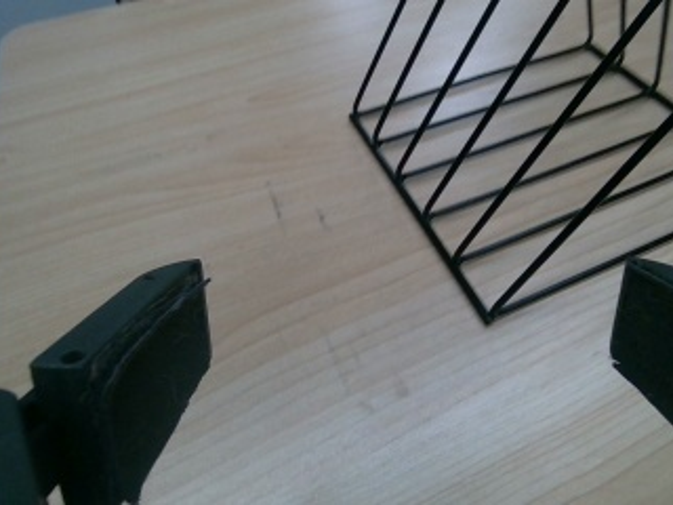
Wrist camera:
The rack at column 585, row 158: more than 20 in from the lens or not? No.
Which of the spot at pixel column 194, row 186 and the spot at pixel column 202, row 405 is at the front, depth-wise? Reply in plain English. It's the spot at pixel column 202, row 405.
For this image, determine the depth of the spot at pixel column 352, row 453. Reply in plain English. About 7.1 in.
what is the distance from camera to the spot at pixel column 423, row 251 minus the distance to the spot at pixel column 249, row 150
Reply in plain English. Something like -2.1 in.
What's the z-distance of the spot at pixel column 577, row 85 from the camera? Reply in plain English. The spot at pixel column 577, row 85 sits about 11.8 in away.
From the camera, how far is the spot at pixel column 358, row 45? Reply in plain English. The camera is 13.5 in from the spot at pixel column 358, row 45.
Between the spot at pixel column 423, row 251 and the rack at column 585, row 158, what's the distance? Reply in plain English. 4.6 in
